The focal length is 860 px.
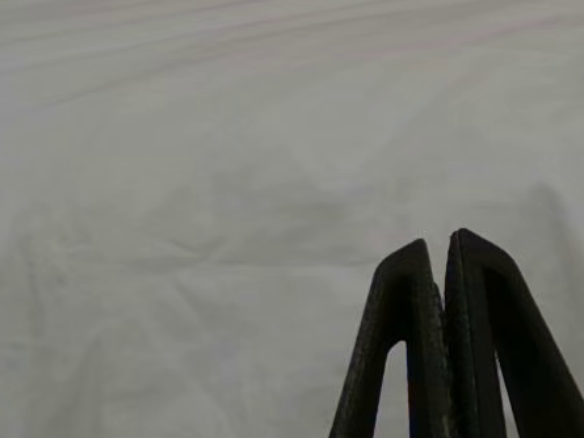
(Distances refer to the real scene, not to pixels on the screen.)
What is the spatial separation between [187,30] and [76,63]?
0.272ft

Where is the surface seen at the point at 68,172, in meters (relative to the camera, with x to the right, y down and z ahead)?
(-0.125, -0.026, 0.501)

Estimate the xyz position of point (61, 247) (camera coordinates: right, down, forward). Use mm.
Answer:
(-126, 16, 484)

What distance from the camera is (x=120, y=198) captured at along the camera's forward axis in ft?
1.588

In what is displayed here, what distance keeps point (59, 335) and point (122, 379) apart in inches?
1.75

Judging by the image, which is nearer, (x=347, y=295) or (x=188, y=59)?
(x=347, y=295)

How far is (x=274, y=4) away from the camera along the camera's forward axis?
66.3cm

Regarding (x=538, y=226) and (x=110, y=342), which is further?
(x=110, y=342)

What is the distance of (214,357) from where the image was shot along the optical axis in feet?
1.486

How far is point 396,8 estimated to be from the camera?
0.616m

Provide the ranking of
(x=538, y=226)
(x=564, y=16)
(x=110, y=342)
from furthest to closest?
(x=564, y=16) → (x=110, y=342) → (x=538, y=226)

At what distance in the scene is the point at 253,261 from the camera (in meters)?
0.458

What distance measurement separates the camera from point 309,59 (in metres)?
0.535

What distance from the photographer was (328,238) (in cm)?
44.8

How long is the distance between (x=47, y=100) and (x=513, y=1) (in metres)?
0.321

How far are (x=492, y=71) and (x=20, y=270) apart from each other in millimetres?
291

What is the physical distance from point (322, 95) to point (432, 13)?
5.77 inches

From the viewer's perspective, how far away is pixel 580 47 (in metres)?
0.499

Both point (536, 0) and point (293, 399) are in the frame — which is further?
point (536, 0)

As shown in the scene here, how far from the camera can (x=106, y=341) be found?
469 millimetres

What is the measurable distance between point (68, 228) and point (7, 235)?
0.126 ft

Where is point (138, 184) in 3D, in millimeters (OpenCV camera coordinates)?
(-83, -19, 485)

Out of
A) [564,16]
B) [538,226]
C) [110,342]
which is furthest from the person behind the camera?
[564,16]
